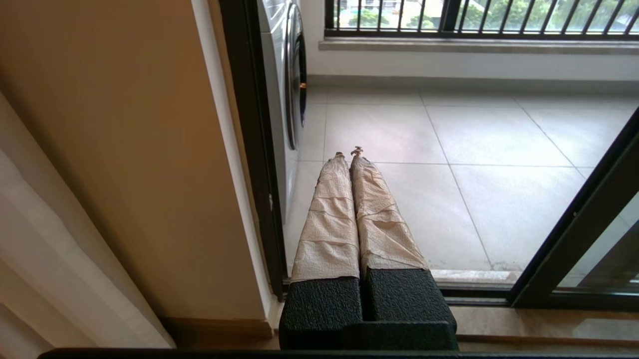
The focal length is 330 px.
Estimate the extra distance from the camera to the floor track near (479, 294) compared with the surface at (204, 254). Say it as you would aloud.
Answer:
three hundred fifty-five millimetres
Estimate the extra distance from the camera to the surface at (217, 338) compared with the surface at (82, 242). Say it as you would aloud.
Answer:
three hundred seventy-seven millimetres
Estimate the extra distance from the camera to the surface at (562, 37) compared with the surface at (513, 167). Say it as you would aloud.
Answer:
four hundred thirteen millimetres
